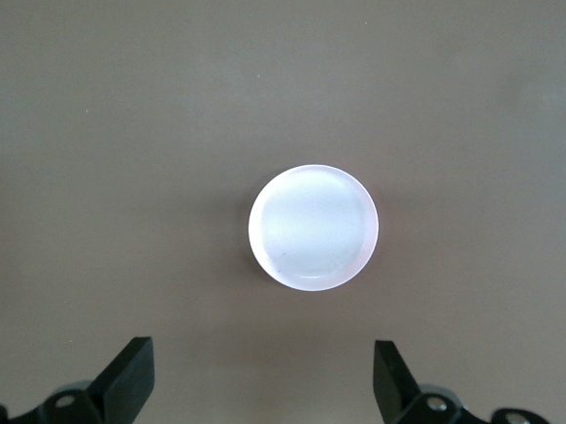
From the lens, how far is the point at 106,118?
0.523 metres

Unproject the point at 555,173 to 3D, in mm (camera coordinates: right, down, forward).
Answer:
(403, -57, 540)

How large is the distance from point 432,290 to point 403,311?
56mm

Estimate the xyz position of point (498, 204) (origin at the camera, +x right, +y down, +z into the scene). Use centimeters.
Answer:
(32.1, -1.2, 54.8)

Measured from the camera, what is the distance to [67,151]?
53.1cm

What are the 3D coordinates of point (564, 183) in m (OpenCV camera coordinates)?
(0.418, -0.042, 0.543)

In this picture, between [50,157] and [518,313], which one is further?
[518,313]

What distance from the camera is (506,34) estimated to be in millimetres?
505

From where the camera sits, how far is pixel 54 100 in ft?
1.700

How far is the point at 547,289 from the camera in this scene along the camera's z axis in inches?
22.54

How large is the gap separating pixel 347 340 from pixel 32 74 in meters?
0.591

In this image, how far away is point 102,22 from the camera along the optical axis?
1.642 feet

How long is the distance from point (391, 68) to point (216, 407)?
583mm

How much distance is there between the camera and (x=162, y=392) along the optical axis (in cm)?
59.9

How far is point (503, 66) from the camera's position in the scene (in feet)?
1.683

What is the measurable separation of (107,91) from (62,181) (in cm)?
14.4

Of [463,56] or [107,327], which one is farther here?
[107,327]

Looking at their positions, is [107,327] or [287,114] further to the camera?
[107,327]

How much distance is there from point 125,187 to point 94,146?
0.232 feet

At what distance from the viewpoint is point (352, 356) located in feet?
1.937

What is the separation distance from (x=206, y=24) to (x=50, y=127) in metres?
0.258
